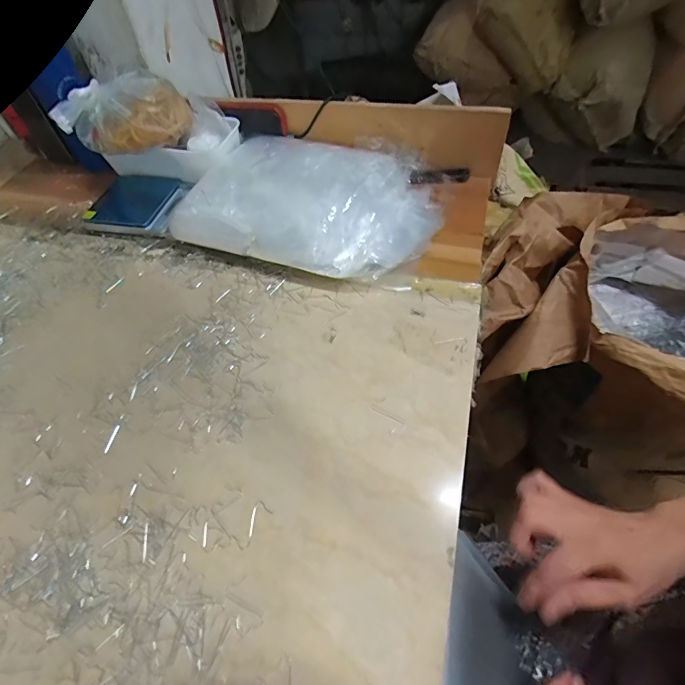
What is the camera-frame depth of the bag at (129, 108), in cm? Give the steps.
Edge pixels: (59, 127), (188, 101)
Real size parallel to the image plane: about 16.9 cm
Apparent size = sqrt((188 - 59)^2 + (127 - 101)^2) = 132 px
Focal length: about 400 px
Distance from the camera = focal length * real size / apparent size = 400 * 16.9 / 132 = 51.2 cm
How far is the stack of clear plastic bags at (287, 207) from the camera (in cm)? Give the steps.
Edge pixels: (192, 188), (440, 228)
Real size parallel to the image plane: about 30.8 cm
Apparent size = sqrt((440 - 192)^2 + (228 - 188)^2) = 251 px
Distance from the camera = focal length * real size / apparent size = 400 * 30.8 / 251 = 49.1 cm
